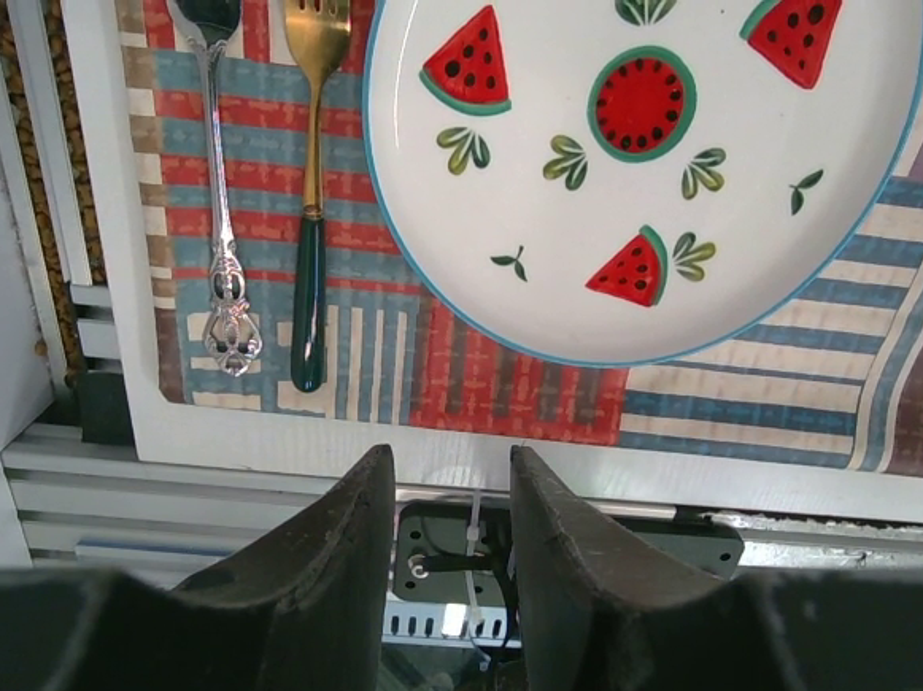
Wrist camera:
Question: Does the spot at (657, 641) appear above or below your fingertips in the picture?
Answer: below

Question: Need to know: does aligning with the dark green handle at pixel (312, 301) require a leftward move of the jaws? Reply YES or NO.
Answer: YES

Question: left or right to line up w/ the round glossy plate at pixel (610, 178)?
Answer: right

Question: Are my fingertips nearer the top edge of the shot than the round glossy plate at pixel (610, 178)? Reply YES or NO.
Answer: NO

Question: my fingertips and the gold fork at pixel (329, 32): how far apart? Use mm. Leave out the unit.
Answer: 175

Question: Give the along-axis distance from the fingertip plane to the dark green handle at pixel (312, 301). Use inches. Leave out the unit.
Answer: 4.8

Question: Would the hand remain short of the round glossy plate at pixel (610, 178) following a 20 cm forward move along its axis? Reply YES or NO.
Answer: NO

